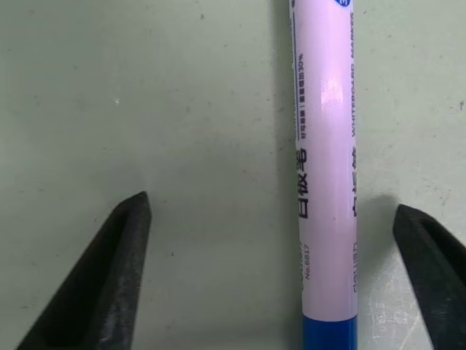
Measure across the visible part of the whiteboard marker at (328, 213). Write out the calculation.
Actual span ≈ 1.4 cm
Edge pixels: (299, 215), (355, 213)
Span in pixels = √((355 − 299)² + (215 − 213)²) = 56 px
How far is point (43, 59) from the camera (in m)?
0.110
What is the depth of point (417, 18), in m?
0.113
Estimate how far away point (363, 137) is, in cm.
11.8
